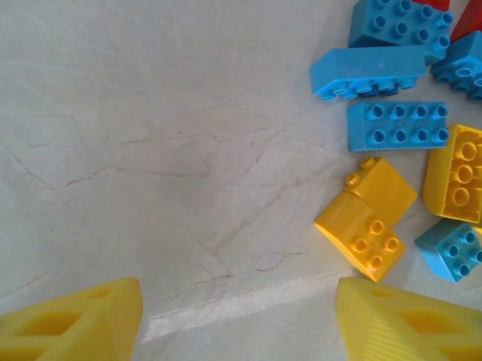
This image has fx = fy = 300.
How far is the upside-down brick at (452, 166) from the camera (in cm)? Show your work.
Real size ≈ 6.3 cm
Edge pixels: (452, 125), (452, 218)
Size in the image = 218 − 125 = 93 px
Depth = focal length × real size / size in the image = 300 × 6.3 / 93 = 20.3 cm
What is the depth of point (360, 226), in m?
0.189
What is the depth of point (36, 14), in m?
0.174
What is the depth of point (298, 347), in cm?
20.2
